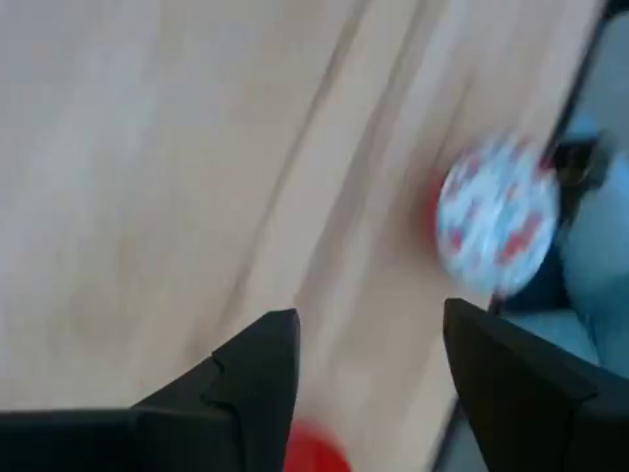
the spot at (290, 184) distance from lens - 12.3 inches.
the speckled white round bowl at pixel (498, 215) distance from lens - 13.5 inches.
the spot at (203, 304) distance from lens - 11.6 inches.
